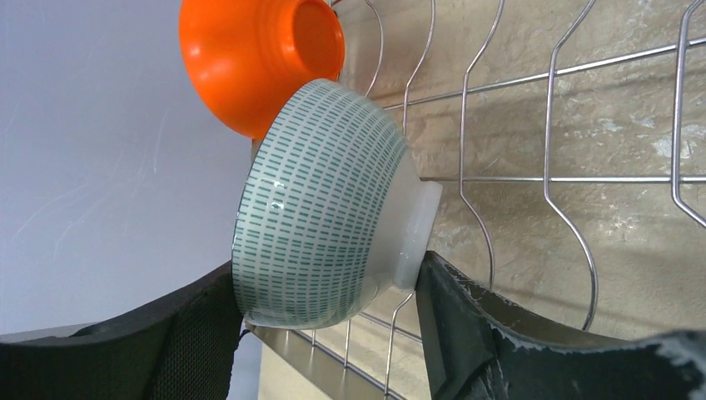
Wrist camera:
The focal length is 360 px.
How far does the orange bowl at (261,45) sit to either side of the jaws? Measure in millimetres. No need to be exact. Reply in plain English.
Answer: To be in line with the orange bowl, the fingertips should slide 46 millimetres left.
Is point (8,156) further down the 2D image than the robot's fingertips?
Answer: No.
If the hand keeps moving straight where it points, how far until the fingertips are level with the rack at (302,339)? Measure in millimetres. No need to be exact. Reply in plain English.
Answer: In the pointing direction, the distance still to close between the jaws and the rack is 61 millimetres.
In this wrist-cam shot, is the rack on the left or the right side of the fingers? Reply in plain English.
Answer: The rack is positioned to the gripper's left.
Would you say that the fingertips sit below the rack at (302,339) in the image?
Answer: No.
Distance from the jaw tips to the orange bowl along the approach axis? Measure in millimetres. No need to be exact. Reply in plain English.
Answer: Measured along the approach axis, the fingertips are short of the orange bowl by 115 millimetres.
